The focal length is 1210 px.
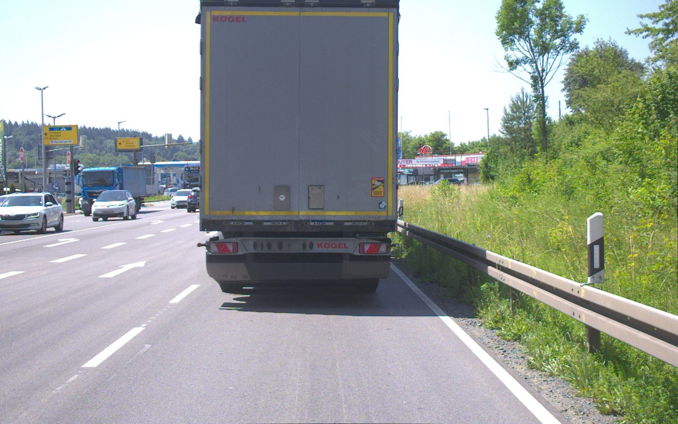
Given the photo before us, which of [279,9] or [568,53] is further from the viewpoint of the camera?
[568,53]

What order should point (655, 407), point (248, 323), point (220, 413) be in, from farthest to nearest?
point (248, 323), point (220, 413), point (655, 407)

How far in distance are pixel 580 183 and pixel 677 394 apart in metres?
26.6

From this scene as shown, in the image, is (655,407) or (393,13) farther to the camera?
(393,13)

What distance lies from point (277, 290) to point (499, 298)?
5.43 m

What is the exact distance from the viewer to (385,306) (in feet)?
51.6

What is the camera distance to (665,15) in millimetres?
45933

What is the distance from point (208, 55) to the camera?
49.6 ft

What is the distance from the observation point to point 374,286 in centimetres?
1783

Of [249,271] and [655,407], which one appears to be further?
[249,271]

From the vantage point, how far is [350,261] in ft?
53.5

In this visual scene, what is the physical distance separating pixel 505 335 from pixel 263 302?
13.9ft

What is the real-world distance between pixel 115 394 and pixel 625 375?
12.6 ft

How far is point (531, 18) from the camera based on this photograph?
48171 mm

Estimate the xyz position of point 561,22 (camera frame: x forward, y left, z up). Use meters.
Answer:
(47.94, -8.89, 7.30)

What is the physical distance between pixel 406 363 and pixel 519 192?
29.6 m

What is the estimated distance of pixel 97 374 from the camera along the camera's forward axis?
400 inches

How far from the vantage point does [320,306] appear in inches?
635

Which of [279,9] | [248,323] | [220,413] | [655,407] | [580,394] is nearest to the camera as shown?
[655,407]

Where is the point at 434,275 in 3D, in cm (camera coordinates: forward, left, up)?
(2158, -175, -120)

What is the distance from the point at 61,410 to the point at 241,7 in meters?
7.76

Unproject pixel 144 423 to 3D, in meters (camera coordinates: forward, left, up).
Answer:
(7.99, 1.27, -1.41)

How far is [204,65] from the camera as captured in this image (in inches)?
594
